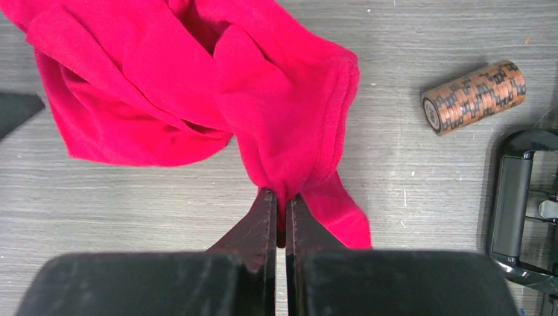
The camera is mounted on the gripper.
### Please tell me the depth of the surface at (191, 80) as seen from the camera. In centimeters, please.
27.5 cm

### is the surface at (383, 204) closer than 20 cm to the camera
no

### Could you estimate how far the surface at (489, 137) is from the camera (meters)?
0.287 m

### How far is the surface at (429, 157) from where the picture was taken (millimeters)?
295 mm

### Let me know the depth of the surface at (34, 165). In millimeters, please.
338 mm

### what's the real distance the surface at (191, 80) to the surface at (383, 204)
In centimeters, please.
20.9 cm

